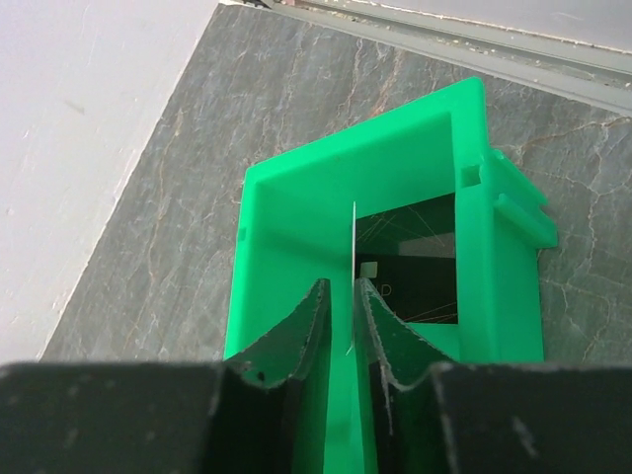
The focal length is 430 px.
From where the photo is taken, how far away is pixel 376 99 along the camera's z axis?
274 millimetres

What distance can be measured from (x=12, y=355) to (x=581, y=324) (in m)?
0.66

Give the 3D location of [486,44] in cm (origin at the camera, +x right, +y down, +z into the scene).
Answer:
(11.6, -13.0, 28.0)

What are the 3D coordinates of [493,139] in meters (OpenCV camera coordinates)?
(0.089, -0.049, 0.208)

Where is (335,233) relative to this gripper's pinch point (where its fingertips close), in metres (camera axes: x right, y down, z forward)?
(0.001, -0.020, 0.088)

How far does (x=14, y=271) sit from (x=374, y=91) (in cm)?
48.5

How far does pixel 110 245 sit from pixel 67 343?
134mm

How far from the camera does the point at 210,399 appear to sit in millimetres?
33

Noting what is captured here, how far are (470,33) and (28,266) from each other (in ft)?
1.77

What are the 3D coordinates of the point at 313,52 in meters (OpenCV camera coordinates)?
(-0.001, -0.145, 0.336)

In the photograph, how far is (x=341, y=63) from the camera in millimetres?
309

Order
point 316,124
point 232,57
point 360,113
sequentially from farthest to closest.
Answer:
point 232,57 → point 316,124 → point 360,113

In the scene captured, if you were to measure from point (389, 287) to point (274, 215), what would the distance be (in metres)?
0.07

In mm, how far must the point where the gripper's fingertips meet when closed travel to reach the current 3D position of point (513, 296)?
65

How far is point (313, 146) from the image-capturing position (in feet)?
0.63

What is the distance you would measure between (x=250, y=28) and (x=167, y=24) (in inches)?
4.66

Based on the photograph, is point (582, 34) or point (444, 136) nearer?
point (444, 136)

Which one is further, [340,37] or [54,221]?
[54,221]

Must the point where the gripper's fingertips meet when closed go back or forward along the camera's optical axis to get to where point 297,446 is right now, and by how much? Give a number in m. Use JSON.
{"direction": "back", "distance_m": 0.090}

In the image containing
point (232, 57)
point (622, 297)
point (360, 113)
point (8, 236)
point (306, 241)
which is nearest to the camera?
point (622, 297)

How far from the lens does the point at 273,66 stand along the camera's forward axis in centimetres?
37.3

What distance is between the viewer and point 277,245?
21.1 centimetres

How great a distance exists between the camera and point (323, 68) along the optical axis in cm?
32.2

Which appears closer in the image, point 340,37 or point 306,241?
point 306,241

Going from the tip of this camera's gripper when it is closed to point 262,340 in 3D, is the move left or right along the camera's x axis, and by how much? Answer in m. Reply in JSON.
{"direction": "left", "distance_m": 0.021}

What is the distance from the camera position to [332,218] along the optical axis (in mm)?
231

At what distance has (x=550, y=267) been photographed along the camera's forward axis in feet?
0.57
